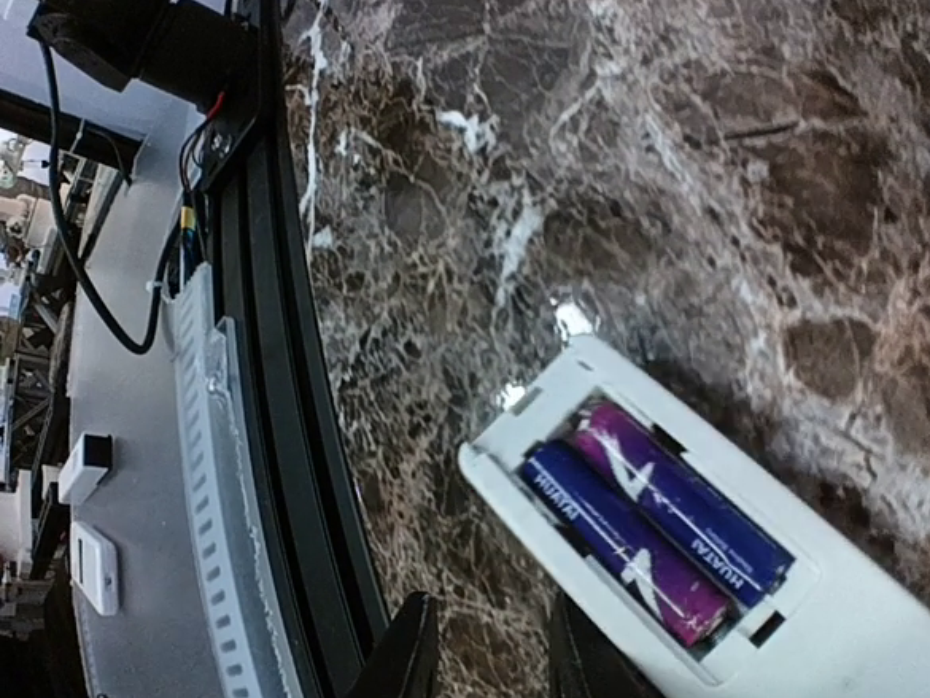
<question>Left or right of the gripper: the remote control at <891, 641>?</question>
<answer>Right.</answer>
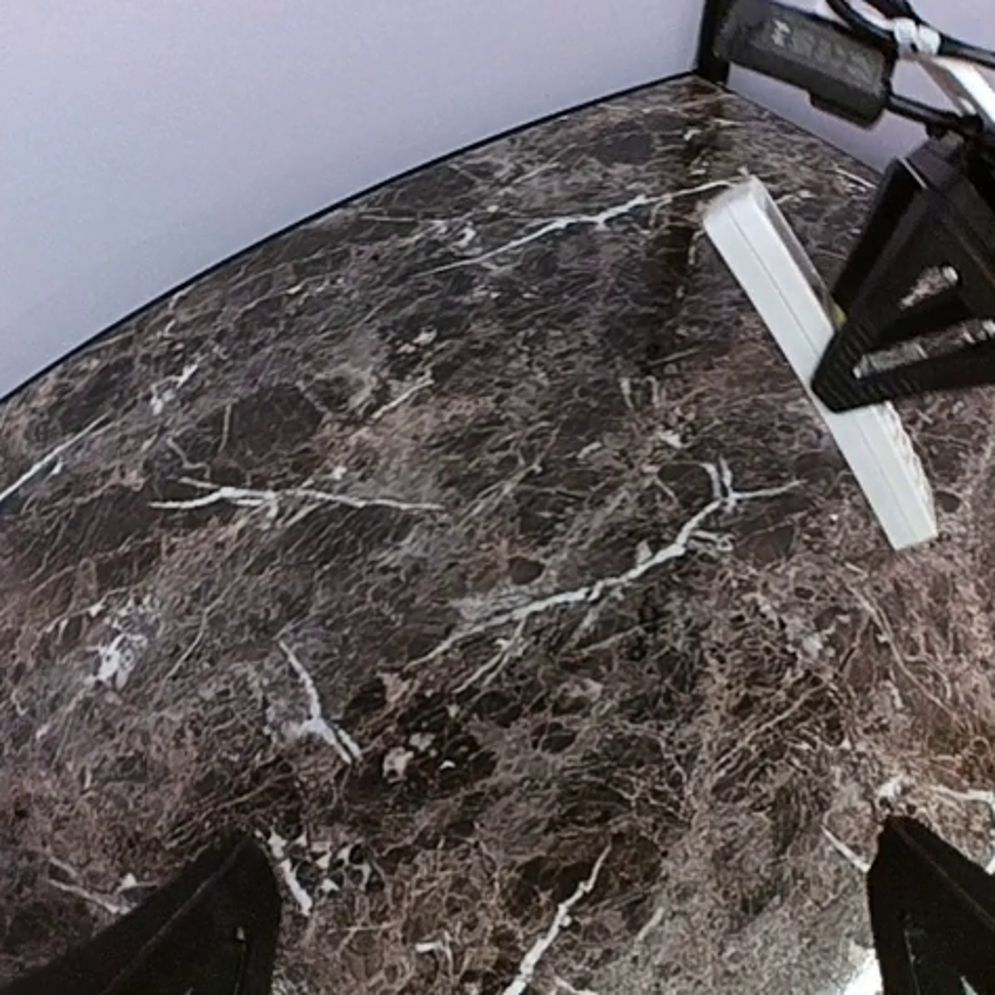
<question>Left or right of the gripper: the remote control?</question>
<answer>Right.</answer>
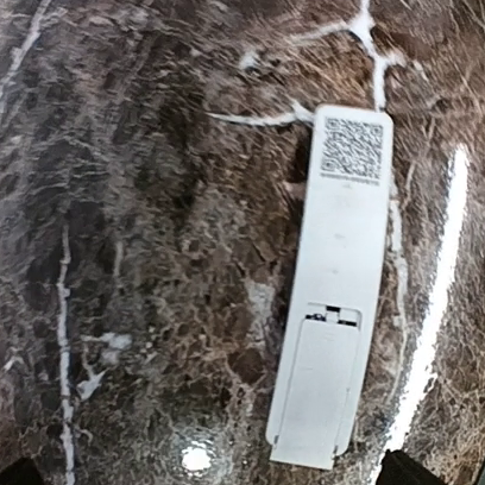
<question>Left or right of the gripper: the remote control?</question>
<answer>Right.</answer>
